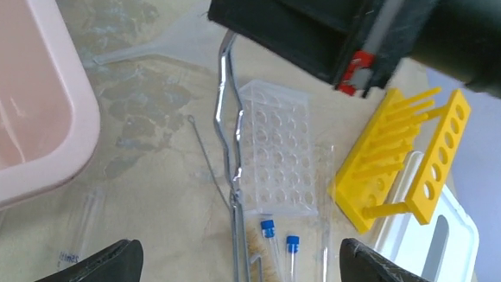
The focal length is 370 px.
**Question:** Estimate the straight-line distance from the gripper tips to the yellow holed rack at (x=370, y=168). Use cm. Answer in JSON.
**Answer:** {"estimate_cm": 36.7}

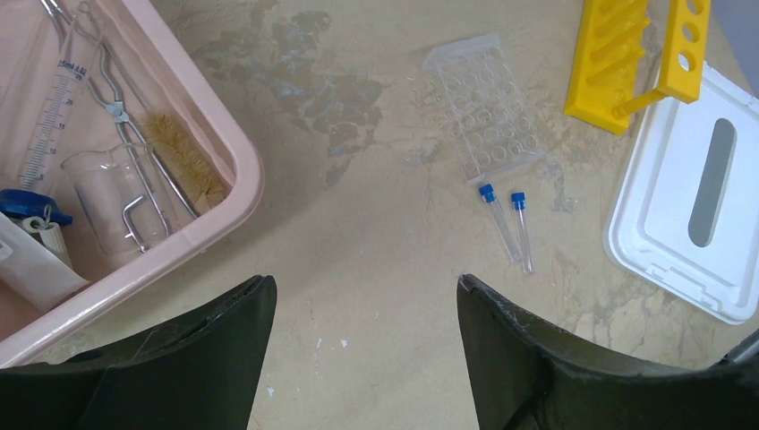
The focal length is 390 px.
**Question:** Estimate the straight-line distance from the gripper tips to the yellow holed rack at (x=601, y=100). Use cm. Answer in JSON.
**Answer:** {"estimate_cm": 40.5}

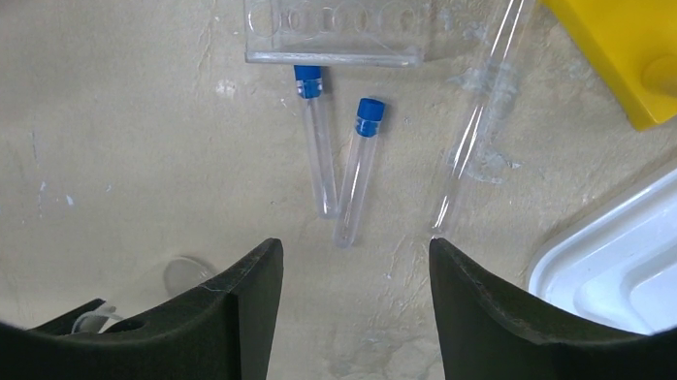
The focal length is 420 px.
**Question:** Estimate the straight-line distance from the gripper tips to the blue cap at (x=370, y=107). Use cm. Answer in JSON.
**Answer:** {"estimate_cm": 8.3}

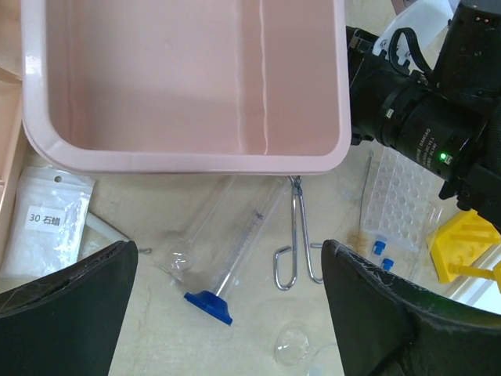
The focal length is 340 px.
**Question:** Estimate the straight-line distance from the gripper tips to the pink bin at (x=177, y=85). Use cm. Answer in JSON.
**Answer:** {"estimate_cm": 24.7}

